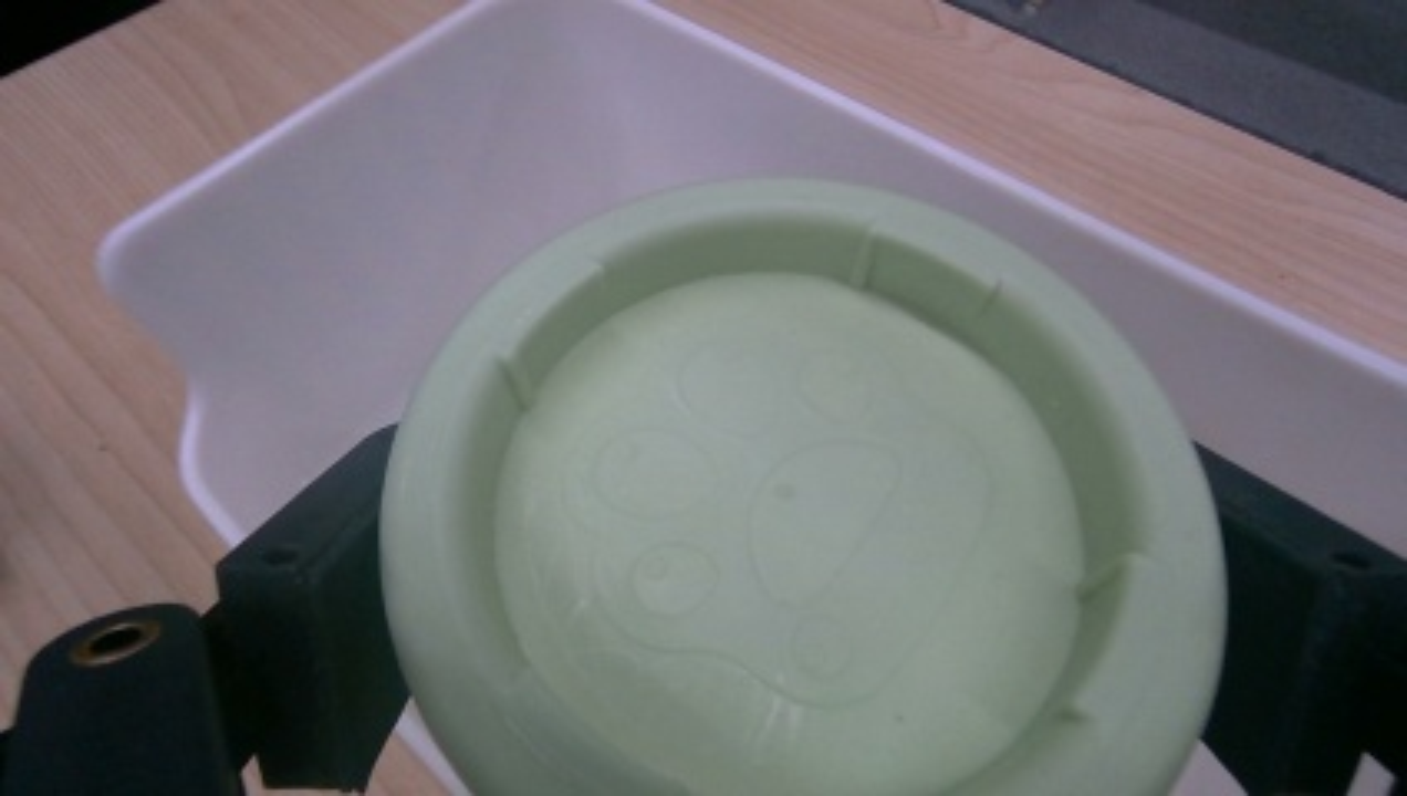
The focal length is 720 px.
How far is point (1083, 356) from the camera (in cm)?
7.2
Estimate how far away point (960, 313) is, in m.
0.079
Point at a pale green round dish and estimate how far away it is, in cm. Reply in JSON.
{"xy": [804, 548], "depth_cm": 7.0}
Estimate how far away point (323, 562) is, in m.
0.061
